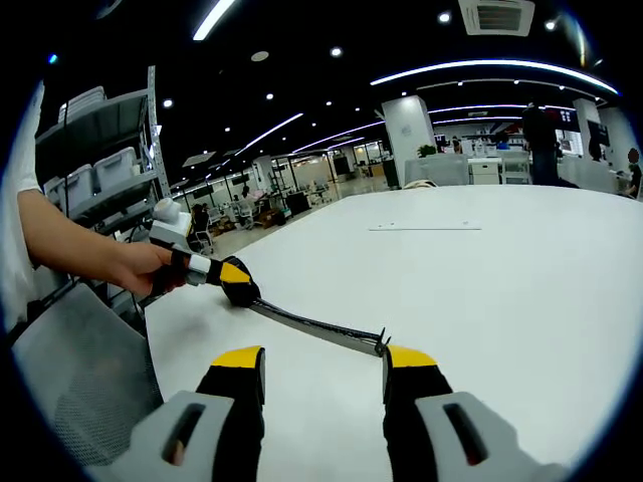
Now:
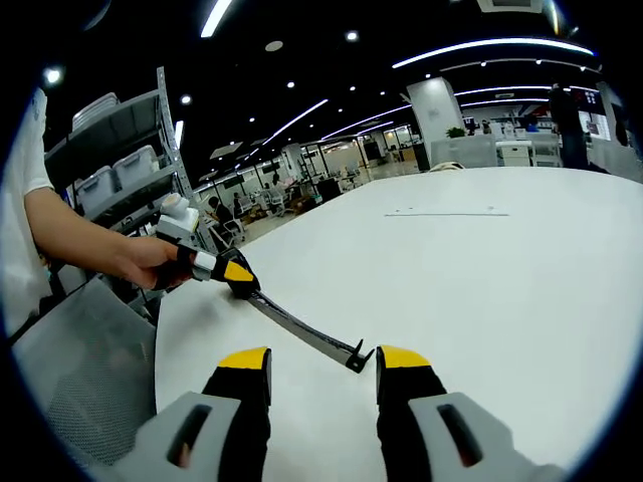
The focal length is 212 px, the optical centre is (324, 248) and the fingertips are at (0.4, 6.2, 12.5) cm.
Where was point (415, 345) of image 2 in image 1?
[419, 346]
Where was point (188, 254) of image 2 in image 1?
[182, 258]
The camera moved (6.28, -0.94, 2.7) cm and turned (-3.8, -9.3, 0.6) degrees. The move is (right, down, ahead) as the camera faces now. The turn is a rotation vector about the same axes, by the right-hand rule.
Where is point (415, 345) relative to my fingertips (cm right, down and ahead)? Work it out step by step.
In image 1: (419, 346)
Lens distortion: too large to triangulate
Depth by eye: about 15.8 cm
Right of the camera: about 7.9 cm
Down from the camera: about 8.4 cm
From the fingertips = (right, down, depth) - fingertips = (7.9, 8.4, 15.8) - (0.4, 6.2, 12.5) = (7.5, 2.2, 3.3) cm
Would the fingertips close on that exact spot? no
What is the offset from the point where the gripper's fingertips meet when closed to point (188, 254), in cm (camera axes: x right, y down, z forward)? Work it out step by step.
In image 1: (182, 258)
Lens distortion: too large to triangulate
Depth by eye: about 27.9 cm
Right of the camera: about -21.0 cm
Down from the camera: about 0.9 cm
From the fingertips = (right, down, depth) - fingertips = (-21.0, 0.9, 27.9) - (0.4, 6.2, 12.5) = (-21.4, -5.3, 15.4) cm
Would the fingertips close on that exact spot? no
